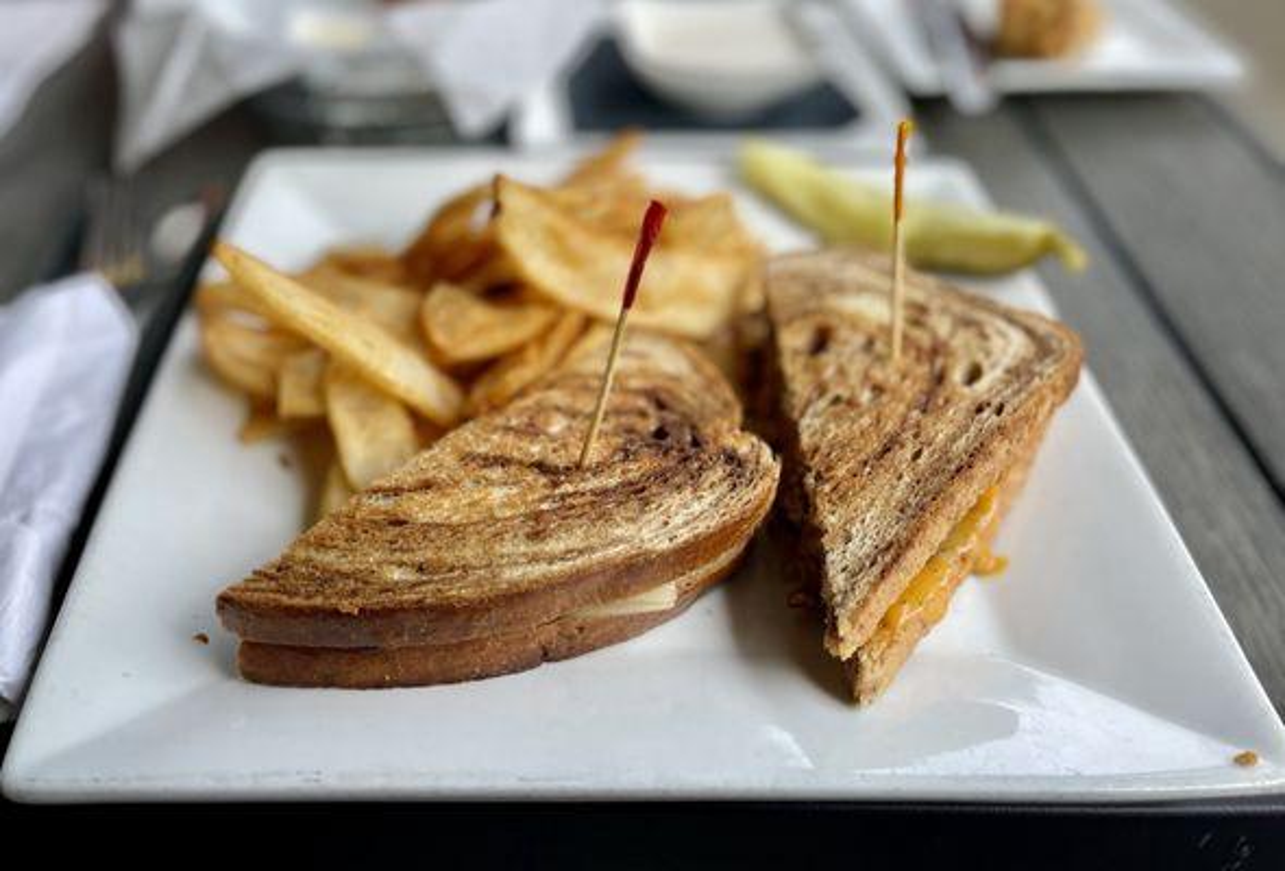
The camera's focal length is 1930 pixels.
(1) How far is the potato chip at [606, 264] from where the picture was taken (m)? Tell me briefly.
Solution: The potato chip at [606, 264] sits 0.512 m from the camera.
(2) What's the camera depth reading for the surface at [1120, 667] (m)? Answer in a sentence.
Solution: The photo places the surface at [1120, 667] at a depth of 0.431 m.
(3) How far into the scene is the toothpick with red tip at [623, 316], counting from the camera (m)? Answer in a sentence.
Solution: The toothpick with red tip at [623, 316] sits 0.432 m from the camera.
